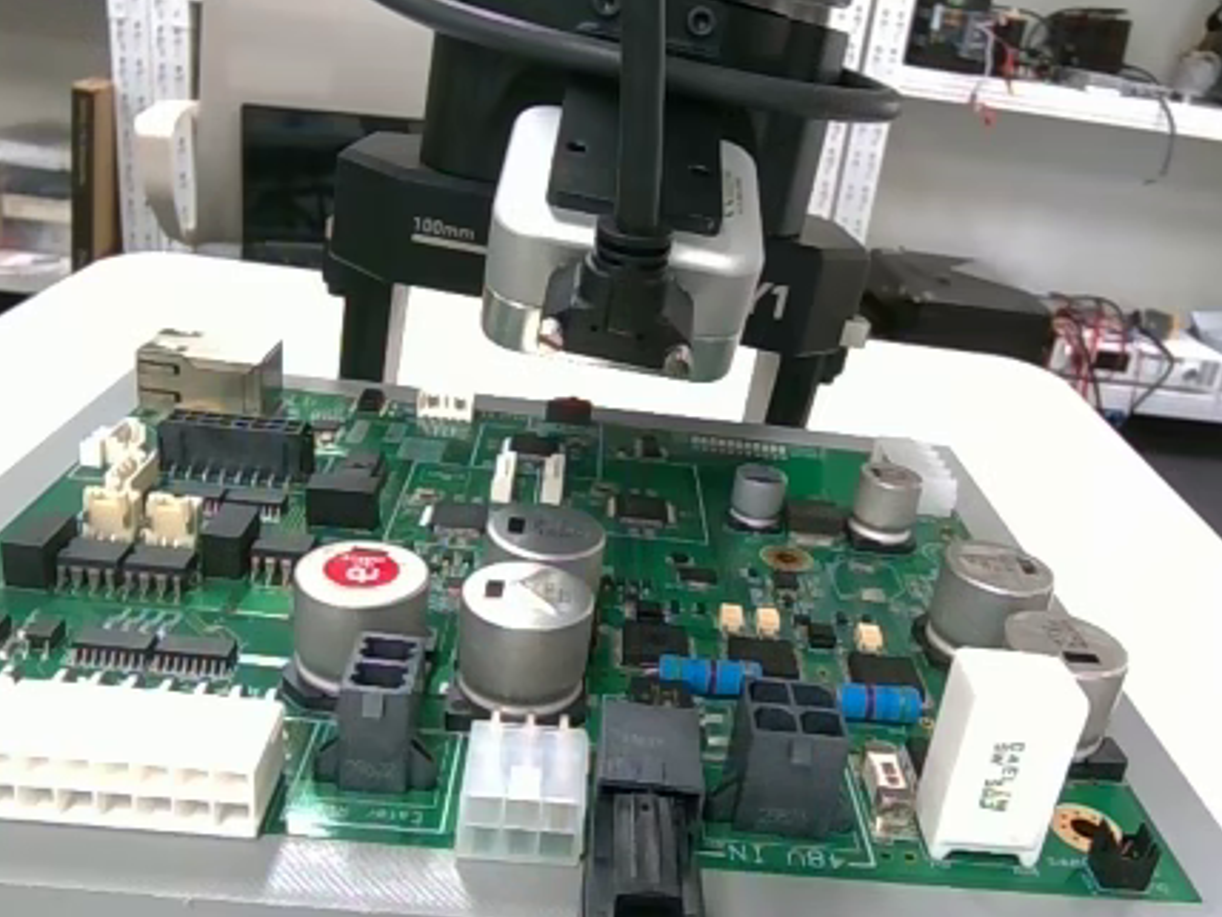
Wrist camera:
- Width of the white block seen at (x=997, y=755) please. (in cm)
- I'd put it at 1.5 cm.
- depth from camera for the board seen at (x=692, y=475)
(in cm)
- Around 23.4 cm.
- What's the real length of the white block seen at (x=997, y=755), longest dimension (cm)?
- 2.3 cm or so.
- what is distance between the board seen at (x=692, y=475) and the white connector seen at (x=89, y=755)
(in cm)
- About 13.9 cm apart.
